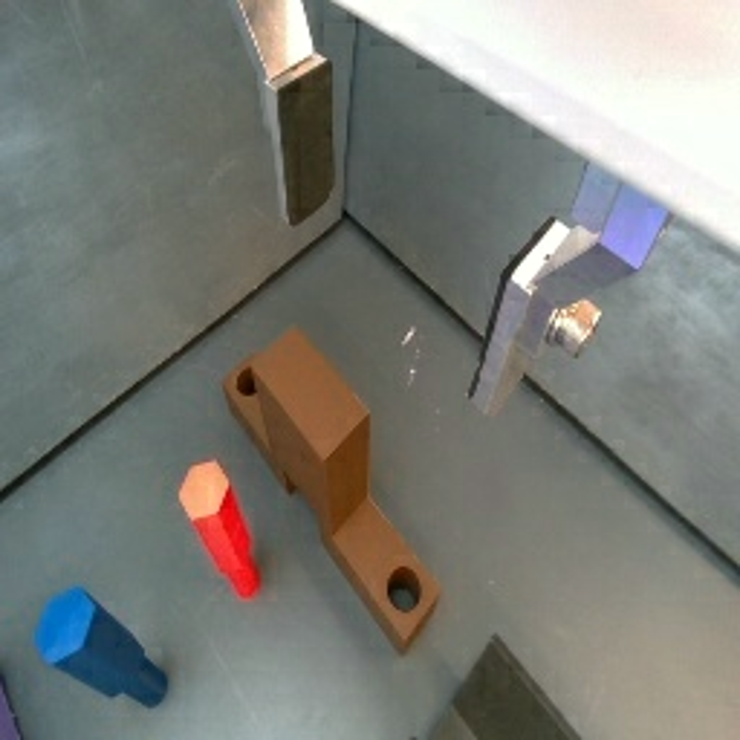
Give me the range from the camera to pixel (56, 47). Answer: 12.1 inches
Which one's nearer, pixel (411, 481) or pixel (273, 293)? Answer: pixel (411, 481)
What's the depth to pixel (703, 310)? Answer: 11.5 inches
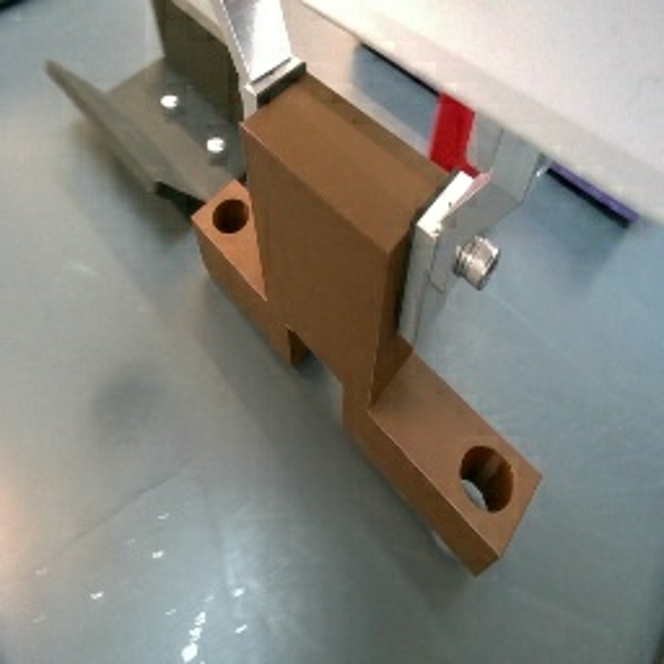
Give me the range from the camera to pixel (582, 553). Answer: 7.0 inches
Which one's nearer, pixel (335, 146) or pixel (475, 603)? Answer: pixel (335, 146)
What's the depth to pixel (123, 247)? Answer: 9.5 inches
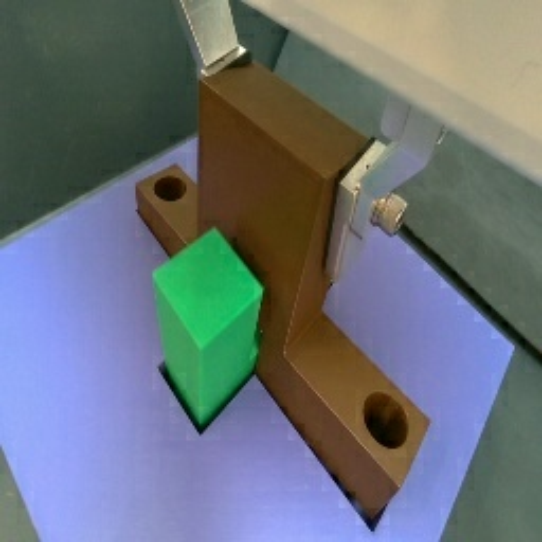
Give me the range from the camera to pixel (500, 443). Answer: 9.1 inches
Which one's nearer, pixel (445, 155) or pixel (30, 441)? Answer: pixel (30, 441)
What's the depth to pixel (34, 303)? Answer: 6.5 inches
